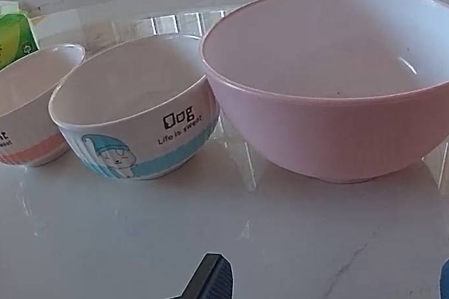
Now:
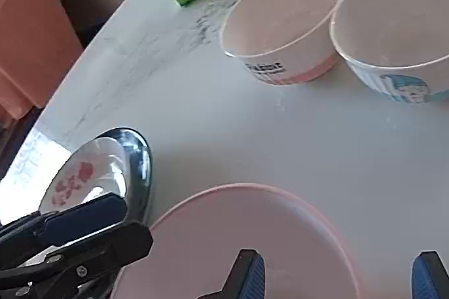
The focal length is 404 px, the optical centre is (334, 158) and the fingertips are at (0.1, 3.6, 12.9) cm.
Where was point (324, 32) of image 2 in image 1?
[51, 102]
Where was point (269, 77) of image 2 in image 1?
out of view
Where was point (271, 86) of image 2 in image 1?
[4, 166]
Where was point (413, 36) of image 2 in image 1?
[128, 100]
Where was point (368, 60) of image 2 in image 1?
[73, 121]
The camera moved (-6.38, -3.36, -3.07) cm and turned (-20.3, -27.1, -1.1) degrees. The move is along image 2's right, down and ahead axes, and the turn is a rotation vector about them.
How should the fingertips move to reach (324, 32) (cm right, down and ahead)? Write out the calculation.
Match in image 1: (51, 102)
Lens distortion: significant, but it mostly cancels in the depth
Without the rotation = (51, 102) rotated by (20.3, 27.1, 1.1) degrees = (266, -38)
Disparity in y = -38 - 32 = -70 px
Pixels from centre = -38 - 158 = -196 px
Depth = (focal length * move down - pixels from centre * move ahead) / disparity = (404 * (-3.36) - (-196) * (-3.07)) / (-70) = (-1357.44 - 601.72) / (-70) = -1959.16 / (-70) = 28.0 cm
Right of the camera ≈ -0.7 cm
Down from the camera ≈ -9.1 cm
Offset = (right, down, depth) - fingertips = (-0.7, -9.1, 28.0) - (0.1, 3.6, 12.9) = (-0.8, -12.7, 15.1) cm
Between the fingers? no
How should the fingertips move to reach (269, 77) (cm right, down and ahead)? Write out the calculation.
Match in image 1: out of view, so can't triangulate
Depth by eye ≈ 30.6 cm
Right of the camera ≈ -5.1 cm
Down from the camera ≈ -6.2 cm
Offset = (right, down, depth) - fingertips = (-5.1, -6.2, 30.6) - (0.1, 3.6, 12.9) = (-5.2, -9.8, 17.7) cm
Between the fingers? no
